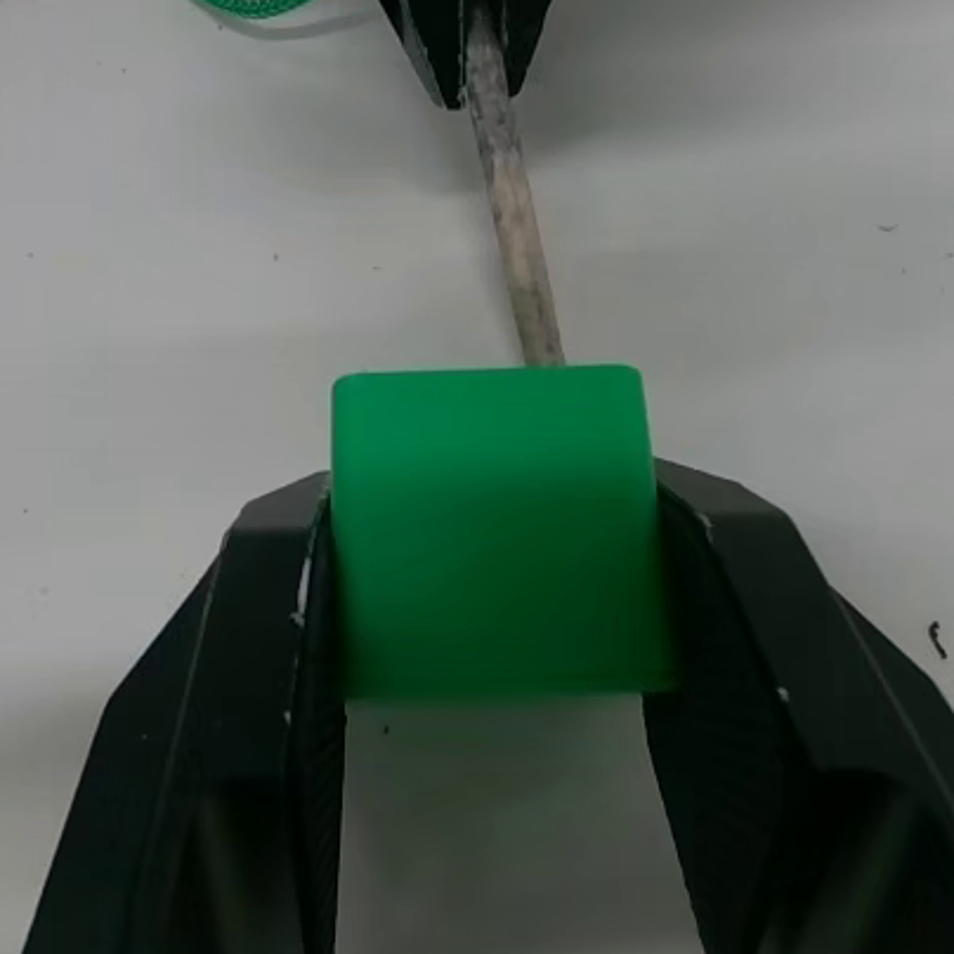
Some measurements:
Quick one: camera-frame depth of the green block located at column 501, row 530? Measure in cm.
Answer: Somewhere near 7.8 centimeters.
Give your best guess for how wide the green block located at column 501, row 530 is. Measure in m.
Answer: Probably around 0.027 meters.
